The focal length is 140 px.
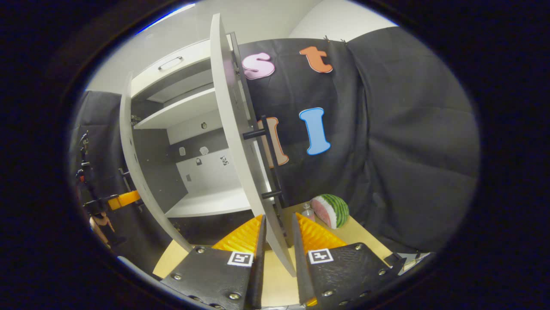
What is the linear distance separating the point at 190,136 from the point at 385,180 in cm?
97.9

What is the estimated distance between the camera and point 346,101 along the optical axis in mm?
563

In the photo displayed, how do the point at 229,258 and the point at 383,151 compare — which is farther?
the point at 383,151

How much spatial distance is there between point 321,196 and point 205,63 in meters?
0.762

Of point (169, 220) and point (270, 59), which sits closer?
point (169, 220)

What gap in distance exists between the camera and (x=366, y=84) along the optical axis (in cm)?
50.7

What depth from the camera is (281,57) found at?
517 millimetres

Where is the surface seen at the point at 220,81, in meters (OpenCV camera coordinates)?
(-0.062, -0.098, 0.123)

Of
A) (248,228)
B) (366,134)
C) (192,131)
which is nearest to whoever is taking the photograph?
(248,228)

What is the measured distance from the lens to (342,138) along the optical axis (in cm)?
60.8

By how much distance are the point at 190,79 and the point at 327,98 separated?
59.7cm

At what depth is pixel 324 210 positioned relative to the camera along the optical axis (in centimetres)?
54.3

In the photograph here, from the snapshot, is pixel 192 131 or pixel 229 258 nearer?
pixel 229 258

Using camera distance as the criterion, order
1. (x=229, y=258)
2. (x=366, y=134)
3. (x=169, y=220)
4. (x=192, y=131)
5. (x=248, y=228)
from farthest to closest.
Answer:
(x=366, y=134) → (x=192, y=131) → (x=169, y=220) → (x=248, y=228) → (x=229, y=258)

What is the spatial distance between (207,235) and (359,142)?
864 mm

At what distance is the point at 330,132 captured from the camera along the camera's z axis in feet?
1.983

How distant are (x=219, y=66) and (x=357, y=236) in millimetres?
683

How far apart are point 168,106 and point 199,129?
0.221 m

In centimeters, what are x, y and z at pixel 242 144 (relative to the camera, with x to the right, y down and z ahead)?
(-3.7, -1.7, 14.5)

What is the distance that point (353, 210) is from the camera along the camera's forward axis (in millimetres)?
752

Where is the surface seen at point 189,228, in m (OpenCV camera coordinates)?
(-0.380, 0.344, 0.444)

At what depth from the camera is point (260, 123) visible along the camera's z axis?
0.575 m

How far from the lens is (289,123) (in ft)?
1.919
